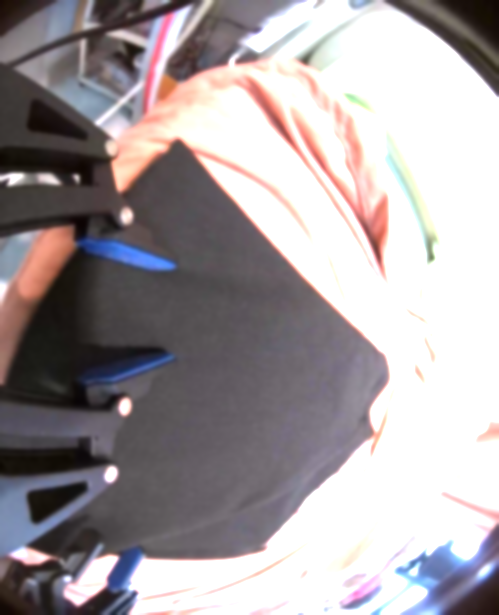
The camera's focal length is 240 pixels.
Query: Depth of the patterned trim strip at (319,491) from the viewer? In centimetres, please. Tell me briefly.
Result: The patterned trim strip at (319,491) sits 18.9cm from the camera.
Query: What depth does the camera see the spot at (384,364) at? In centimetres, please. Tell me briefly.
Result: The spot at (384,364) appears at a camera distance of 22.1cm.
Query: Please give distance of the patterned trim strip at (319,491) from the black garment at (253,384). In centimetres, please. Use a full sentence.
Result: The vector from the patterned trim strip at (319,491) to the black garment at (253,384) has a length of 17.4cm.
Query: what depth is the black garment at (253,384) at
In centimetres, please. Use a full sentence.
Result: The black garment at (253,384) lies at roughly 15.1cm from the camera.
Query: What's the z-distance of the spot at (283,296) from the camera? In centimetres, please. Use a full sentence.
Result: Seen from the camera, the spot at (283,296) lies at a depth of 15.9cm.
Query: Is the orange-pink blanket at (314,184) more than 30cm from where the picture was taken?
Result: no
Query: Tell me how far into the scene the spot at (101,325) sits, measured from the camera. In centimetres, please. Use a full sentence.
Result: The camera's distance to the spot at (101,325) comes out to 11.1cm.
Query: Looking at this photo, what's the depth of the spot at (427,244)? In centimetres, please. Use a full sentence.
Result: The camera's distance to the spot at (427,244) comes out to 33.9cm.
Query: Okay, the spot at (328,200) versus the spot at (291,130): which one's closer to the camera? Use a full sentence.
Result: Comparing how far the spot at (328,200) and the spot at (291,130) are from the camera, the nearer is the spot at (291,130).
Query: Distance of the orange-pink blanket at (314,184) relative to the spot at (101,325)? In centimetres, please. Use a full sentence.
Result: From the spot at (101,325) to the orange-pink blanket at (314,184) it is 19.3cm.
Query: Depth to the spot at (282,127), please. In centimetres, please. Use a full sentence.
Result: Looking through the camera, the spot at (282,127) is about 15.3cm away.
